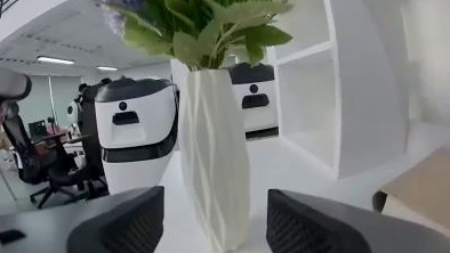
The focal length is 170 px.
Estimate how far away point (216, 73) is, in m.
0.159
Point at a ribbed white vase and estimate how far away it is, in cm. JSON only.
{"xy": [215, 160], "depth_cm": 16.5}
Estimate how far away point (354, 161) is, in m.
0.291
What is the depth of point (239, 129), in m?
0.174
